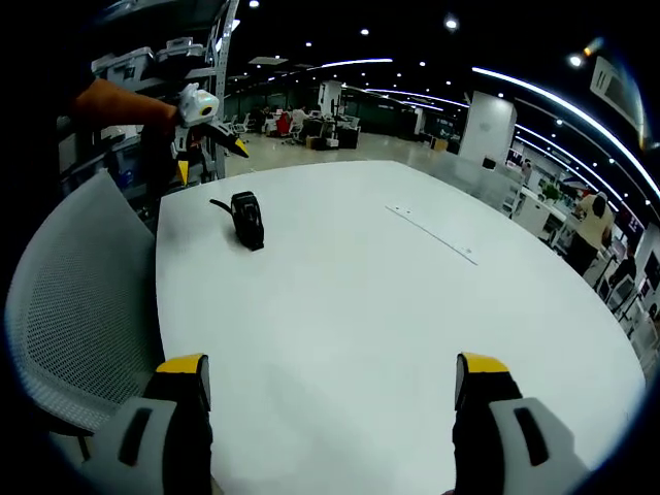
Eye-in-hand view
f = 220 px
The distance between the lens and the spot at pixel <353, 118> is 4.8m.
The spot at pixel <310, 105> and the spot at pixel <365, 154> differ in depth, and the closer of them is the spot at pixel <365, 154>.
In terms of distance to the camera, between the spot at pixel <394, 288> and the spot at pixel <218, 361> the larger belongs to the spot at pixel <394, 288>.
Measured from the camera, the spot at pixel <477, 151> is 4.2m away.
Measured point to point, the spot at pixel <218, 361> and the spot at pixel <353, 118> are 5.9m apart.
